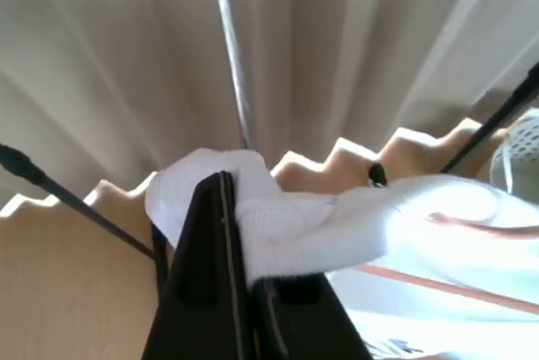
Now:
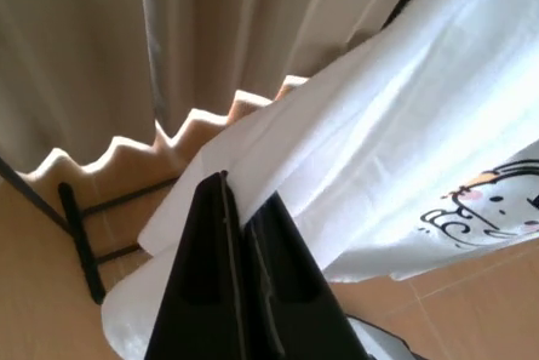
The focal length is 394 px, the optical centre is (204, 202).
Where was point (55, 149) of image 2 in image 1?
[153, 173]
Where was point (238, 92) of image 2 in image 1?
[339, 140]
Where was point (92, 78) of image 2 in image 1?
[187, 123]
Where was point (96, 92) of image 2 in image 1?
[190, 134]
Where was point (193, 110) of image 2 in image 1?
[289, 153]
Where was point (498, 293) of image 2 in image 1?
out of view
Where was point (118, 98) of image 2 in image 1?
[211, 140]
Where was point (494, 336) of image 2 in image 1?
out of view
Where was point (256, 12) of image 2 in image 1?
[361, 71]
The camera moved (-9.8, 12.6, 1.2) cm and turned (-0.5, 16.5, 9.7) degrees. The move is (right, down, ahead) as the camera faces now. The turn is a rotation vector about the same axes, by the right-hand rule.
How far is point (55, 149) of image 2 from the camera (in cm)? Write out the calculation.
In image 1: (153, 173)
Lens distortion: small
Corrected for the turn = (153, 173) rotated by (0.5, -16.5, -9.7) degrees = (25, 187)
Parallax in y = 187 - 149 = 38 px
Pixels from centre = 187 - 202 = -15 px
Depth = (focal length × move down - pixels from centre × move ahead) / parallax = (394 × 12.6 - (-15) × 1.2) / 38 = (4964.4 - (-18)) / 38 = 4982.4 / 38 = 131.1 cm
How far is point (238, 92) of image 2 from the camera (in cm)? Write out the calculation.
In image 1: (339, 140)
Lens distortion: small
Corrected for the turn = (339, 140) rotated by (0.5, -16.5, -9.7) degrees = (209, 128)
Parallax in y = 128 - 92 = 36 px
Pixels from centre = 128 - 202 = -74 px
Depth = (focal length × move down - pixels from centre × move ahead) / parallax = (394 × 12.6 - (-74) × 1.2) / 36 = (4964.4 - (-88.8)) / 36 = 5053.2 / 36 = 140.4 cm
